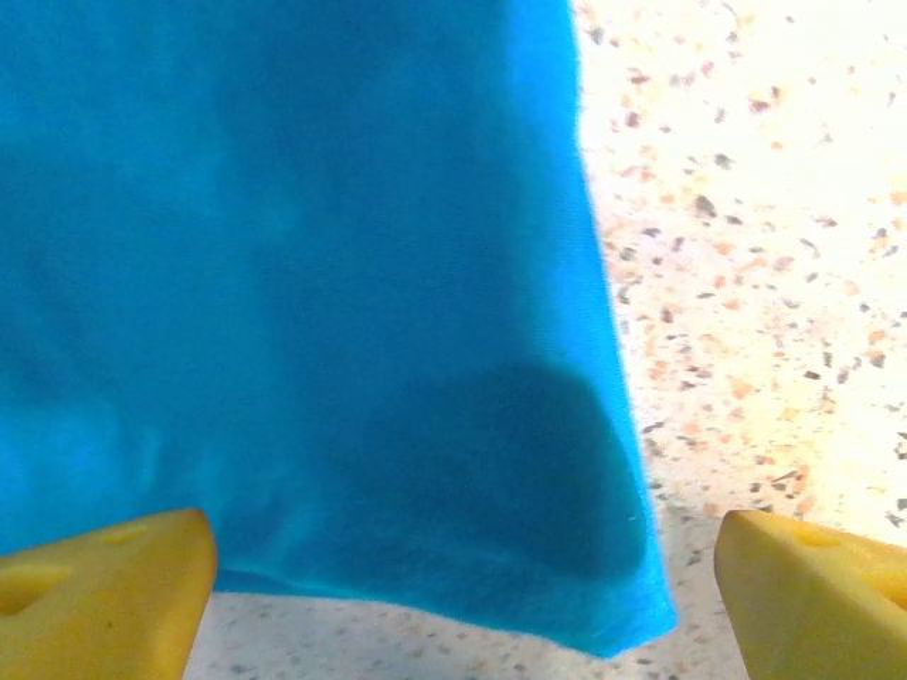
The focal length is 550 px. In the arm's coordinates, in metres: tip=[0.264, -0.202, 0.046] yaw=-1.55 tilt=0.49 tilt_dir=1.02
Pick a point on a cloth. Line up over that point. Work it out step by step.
Cloth: at (306, 312)
Where the gripper would land: (521, 467)
Offset right in the picture ≈ -0.054 m
Offset up in the picture ≈ 0.031 m
Picture right, in the arm's axes = (cos(yaw), sin(yaw)) = (cos(-1.55), sin(-1.55)) = (0.021, -1.000)
Picture up, in the arm's axes = (-sin(yaw), cos(yaw)) = (1.000, 0.021)
Move = offset right × picture right + offset up × picture up = -0.054 × (0.021, -1.000) + 0.031 × (1.000, 0.021) = (0.030, 0.055) m
Target = tip + move = (0.264, -0.202) + (0.030, 0.055) = (0.294, -0.147) m
Distance to move = √(0.030² + 0.055²) = 0.063 m
Already lined up (within 0.02 m)? 0.063 ≥ 0.02, so no
